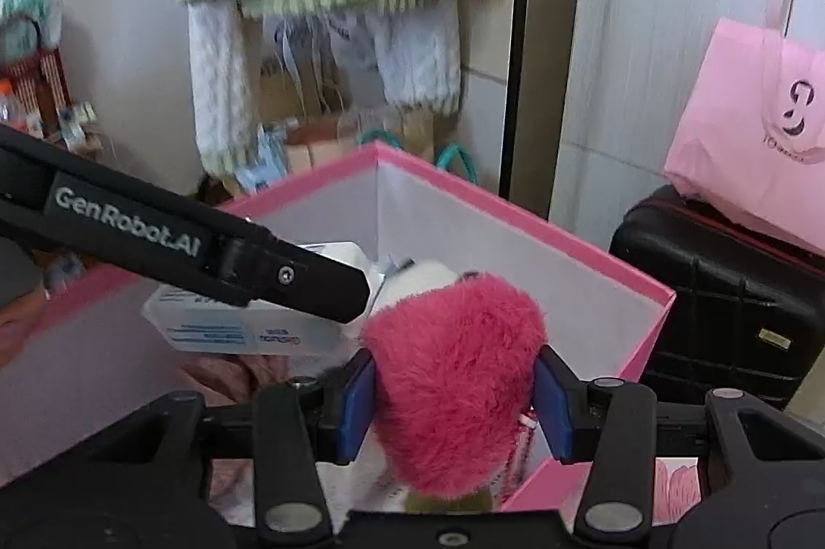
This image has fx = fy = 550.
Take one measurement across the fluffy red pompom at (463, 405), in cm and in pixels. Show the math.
Real size ~ 5.3 cm
Opposite edges: (446, 288), (476, 489)
Size in the image = sqrt((476 - 446)**2 + (489 - 288)**2) = 203 px
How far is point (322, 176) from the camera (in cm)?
31.1
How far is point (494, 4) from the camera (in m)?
1.047
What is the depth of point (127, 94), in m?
1.230
